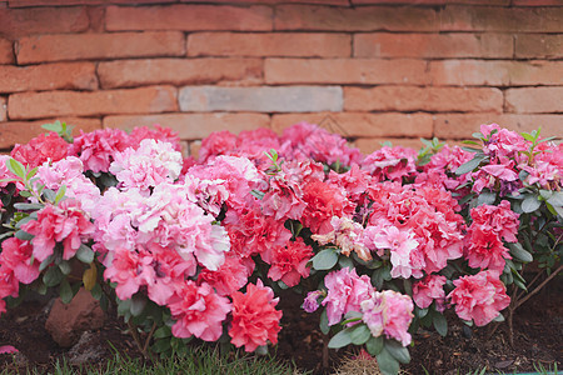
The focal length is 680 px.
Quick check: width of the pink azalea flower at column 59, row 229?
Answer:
about 57 mm
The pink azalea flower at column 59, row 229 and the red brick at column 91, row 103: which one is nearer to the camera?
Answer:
the pink azalea flower
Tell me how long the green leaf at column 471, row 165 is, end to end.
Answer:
about 39 mm
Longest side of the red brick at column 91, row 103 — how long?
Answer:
about 256 mm
